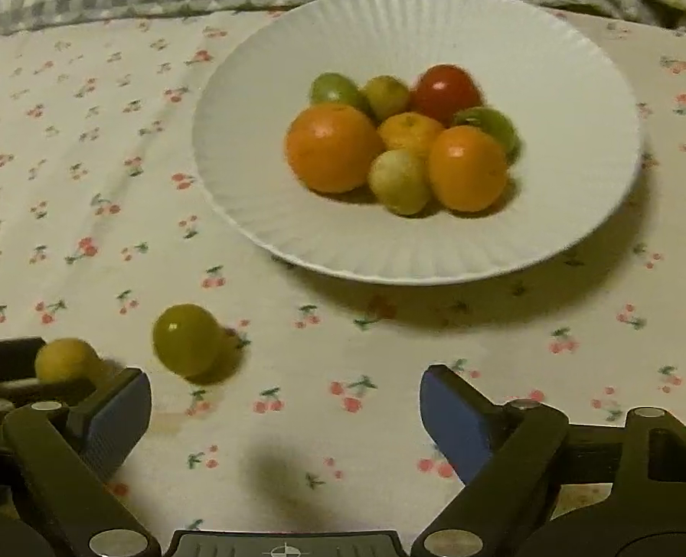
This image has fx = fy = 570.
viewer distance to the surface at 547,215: 215 millimetres
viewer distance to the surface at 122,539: 57 millimetres
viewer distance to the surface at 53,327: 244 millimetres
